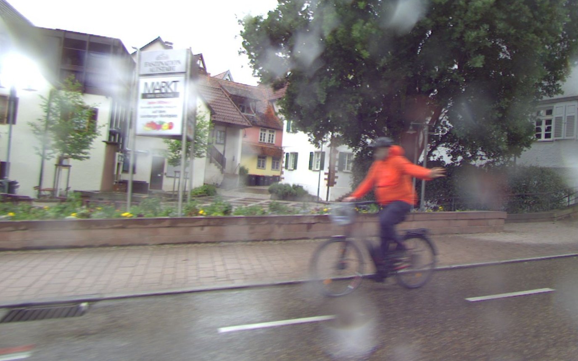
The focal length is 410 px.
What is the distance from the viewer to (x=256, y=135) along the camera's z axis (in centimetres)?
4237

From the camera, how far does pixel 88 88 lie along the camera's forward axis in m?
23.2

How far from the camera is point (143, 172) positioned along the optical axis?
96.6ft

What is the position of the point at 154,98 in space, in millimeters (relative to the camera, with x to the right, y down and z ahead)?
(-2878, -1711, 9068)

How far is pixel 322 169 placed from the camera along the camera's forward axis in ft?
96.8

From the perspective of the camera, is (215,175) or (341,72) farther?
(215,175)

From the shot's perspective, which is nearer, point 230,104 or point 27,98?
point 27,98

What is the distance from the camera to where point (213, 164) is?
3520 cm

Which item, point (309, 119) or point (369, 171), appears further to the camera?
point (309, 119)

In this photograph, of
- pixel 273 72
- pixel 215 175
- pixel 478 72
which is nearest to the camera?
pixel 478 72

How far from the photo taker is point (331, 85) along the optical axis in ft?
40.6

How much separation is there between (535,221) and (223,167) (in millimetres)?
28117

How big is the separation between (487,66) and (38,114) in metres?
22.2

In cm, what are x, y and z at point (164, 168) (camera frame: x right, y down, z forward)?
(-879, -86, 3023)

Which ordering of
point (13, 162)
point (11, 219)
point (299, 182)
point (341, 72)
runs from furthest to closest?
point (299, 182), point (13, 162), point (341, 72), point (11, 219)

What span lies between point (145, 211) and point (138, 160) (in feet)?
72.1

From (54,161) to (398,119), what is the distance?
16.2 m

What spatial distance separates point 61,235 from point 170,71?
13.9ft

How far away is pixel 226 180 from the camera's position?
34627 millimetres

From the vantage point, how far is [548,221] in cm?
1168

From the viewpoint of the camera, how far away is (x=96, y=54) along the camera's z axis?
26.8 meters

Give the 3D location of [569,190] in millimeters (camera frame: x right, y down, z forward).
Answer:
(9559, 335, 13472)

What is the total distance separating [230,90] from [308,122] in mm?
27926
